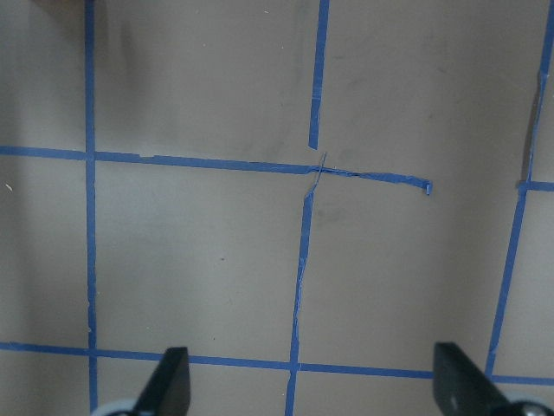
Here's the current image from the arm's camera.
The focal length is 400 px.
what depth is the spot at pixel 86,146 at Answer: 44 centimeters.
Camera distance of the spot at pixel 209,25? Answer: 42 centimeters.
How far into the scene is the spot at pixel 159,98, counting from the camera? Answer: 43 centimeters.
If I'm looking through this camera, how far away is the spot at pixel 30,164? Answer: 45 centimeters.
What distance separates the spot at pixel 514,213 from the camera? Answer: 45 centimeters.
